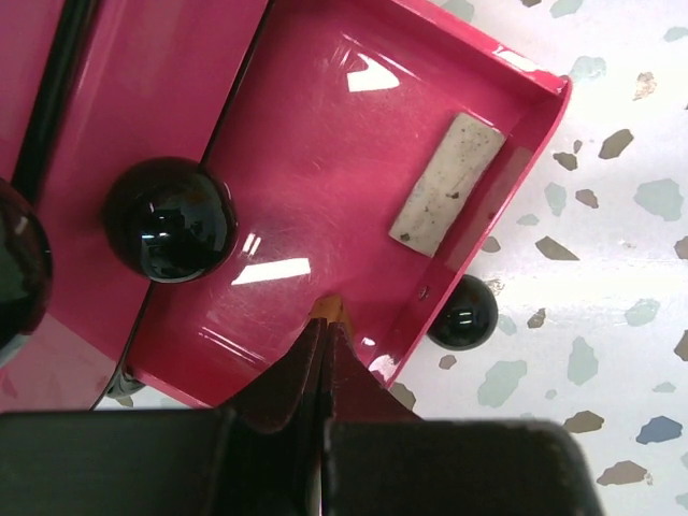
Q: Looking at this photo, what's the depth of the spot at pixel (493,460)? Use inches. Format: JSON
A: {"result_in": 1.2}
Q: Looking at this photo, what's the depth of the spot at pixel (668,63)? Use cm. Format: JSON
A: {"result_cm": 15.8}
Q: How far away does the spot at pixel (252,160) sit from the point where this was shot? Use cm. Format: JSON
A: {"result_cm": 18.1}
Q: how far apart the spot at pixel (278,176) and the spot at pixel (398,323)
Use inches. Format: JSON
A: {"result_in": 3.2}
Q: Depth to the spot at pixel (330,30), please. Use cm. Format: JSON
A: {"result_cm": 16.5}
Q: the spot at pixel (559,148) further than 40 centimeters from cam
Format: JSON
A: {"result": false}
